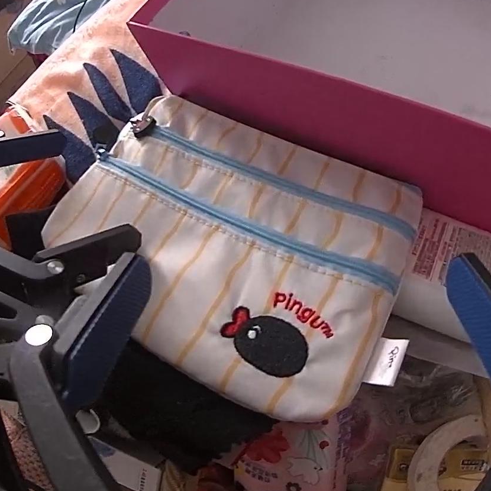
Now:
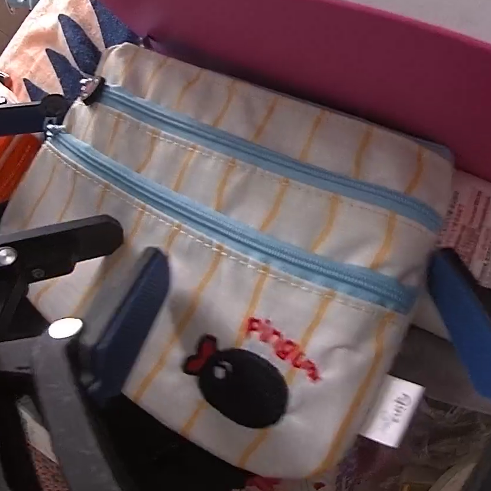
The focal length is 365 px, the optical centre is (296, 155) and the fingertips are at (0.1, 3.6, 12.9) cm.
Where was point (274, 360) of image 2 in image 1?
[296, 323]
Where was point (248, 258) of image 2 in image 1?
[276, 250]
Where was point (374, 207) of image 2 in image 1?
[368, 221]
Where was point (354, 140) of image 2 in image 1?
[352, 178]
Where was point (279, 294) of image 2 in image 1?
[300, 275]
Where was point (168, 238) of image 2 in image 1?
[206, 235]
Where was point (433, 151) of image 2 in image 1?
[409, 189]
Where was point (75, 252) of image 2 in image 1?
[107, 259]
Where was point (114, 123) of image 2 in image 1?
[163, 152]
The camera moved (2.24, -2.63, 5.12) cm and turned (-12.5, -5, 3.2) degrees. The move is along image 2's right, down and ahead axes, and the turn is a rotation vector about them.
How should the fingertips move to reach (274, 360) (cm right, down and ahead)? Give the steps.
Same point in image 1: (296, 323)
Lens distortion: large, but it mostly cancels out here
With the camera's turn undone = (296, 323) rotated by (12.5, 5, -3.2) degrees = (334, 233)
Shift in y = 233 - 360 = -127 px
Pixels from centre = 233 - 155 = 78 px
Depth = (focal length · move down - pixels from centre · move ahead) / shift = (365 · (-2.63) - 78 · 5.12) / (-127) = (-959.95 - 399.36) / (-127) = -1359.31 / (-127) = 10.7 cm
Right of the camera ≈ -0.7 cm
Down from the camera ≈ 6.8 cm
From the fingertips = (right, down, depth) - fingertips = (-0.7, 6.8, 10.7) - (0.1, 3.6, 12.9) = (-0.8, 3.2, -2.2) cm
Between the fingers? no
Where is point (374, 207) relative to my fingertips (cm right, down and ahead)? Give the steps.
Same point in image 1: (368, 221)
Lens distortion: small
With the camera's turn undone = (368, 221) rotated by (12.5, 5, -3.2) degrees = (402, 136)
Shift in y = 136 - 207 = -71 px
Pixels from centre = 136 - 155 = -19 px
Depth = (focal length · move down - pixels from centre · move ahead) / shift = (365 · (-2.63) - (-19) · 5.12) / (-71) = (-959.95 - (-97.28)) / (-71) = -862.67 / (-71) = 12.2 cm
Right of the camera = (x - centre x) · depth / focal length = (374 - 296) · 12.2 / 365 = 2.6 cm
Down from the camera = (y - centre y) · depth / focal length = (207 - 155) · 12.2 / 365 = 1.7 cm
From the fingertips = (right, down, depth) - fingertips = (2.6, 1.7, 12.2) - (0.1, 3.6, 12.9) = (2.5, -1.9, -0.7) cm
Between the fingers? no
